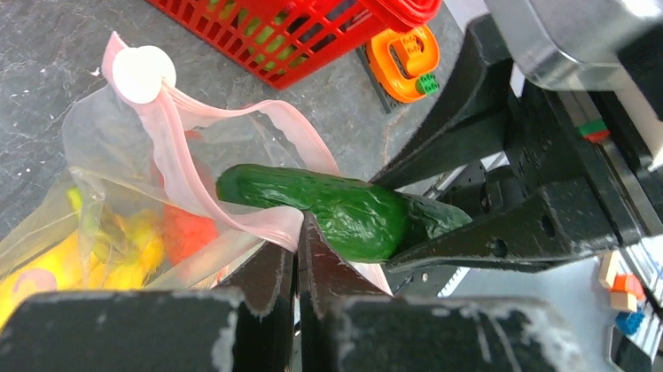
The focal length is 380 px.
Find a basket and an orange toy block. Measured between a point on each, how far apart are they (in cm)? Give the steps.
Basket: pixel (284, 11), depth ≈ 35.7 cm
Orange toy block: pixel (626, 281), depth ≈ 73.3 cm
Difference in the image plane ≈ 73.8 cm
Depth difference = 73.3 - 35.7 = 37.6 cm
Total distance = √(difference in the image plane² + depth difference²) = √(73.8² + 37.6²) = 82.8 cm
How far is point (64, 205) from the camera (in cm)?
34.7
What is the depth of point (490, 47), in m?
0.13
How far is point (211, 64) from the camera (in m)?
0.46
